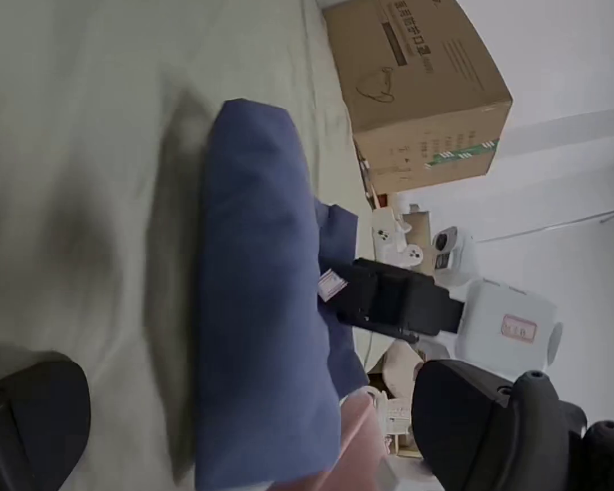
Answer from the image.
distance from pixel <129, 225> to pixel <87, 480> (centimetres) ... 9
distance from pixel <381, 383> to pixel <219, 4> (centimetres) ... 138
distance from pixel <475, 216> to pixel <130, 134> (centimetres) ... 279
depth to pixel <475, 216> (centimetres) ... 247
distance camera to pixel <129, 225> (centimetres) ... 11
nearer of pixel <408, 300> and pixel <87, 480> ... pixel <87, 480>
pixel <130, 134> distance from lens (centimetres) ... 11
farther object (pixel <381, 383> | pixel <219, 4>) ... pixel <381, 383>
